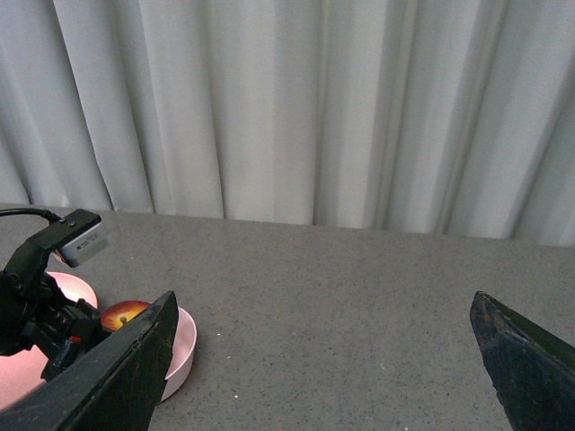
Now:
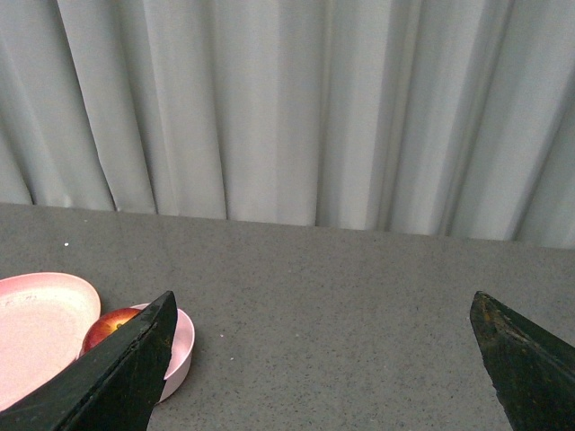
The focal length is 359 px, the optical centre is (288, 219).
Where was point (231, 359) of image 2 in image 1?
[228, 358]
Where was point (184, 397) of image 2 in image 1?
[181, 395]
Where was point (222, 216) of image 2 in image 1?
[219, 216]
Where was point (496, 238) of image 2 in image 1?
[493, 236]
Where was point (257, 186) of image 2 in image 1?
[254, 185]
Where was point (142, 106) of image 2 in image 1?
[139, 105]
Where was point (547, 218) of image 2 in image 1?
[544, 216]
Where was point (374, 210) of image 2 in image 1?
[371, 209]
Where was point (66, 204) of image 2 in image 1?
[63, 204]
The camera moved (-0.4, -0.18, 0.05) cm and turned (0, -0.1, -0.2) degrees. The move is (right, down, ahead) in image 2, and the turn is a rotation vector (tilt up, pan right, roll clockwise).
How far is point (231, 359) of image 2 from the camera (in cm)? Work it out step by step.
In image 1: (228, 358)
Lens distortion: small
Without the rotation = (228, 358) rotated by (0, 0.1, 0.2) degrees = (228, 358)
Shift in x = 228 - 231 = -3 px, too small to triangulate
Depth ~ 43.1 cm
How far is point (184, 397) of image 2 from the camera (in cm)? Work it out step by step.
In image 1: (181, 395)
Lens distortion: small
Without the rotation = (181, 395) rotated by (0, 0.1, 0.2) degrees = (181, 395)
Shift in x = 181 - 184 = -3 px, too small to triangulate
Depth ~ 38.9 cm
